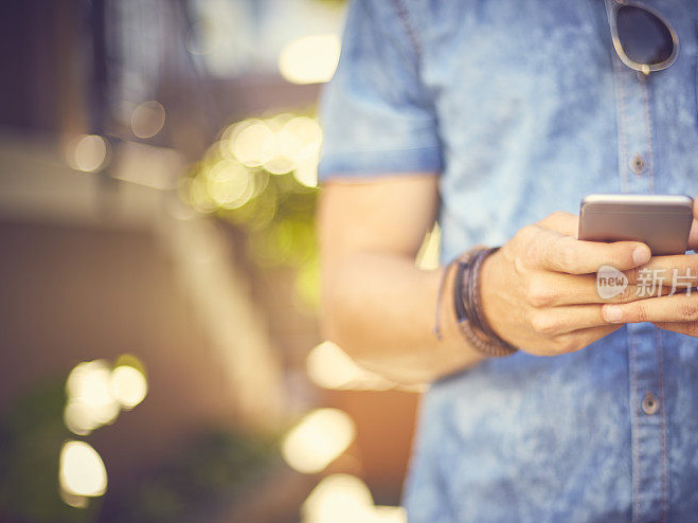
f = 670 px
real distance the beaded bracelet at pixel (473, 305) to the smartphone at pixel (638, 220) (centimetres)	13
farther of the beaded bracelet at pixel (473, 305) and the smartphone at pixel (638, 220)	beaded bracelet
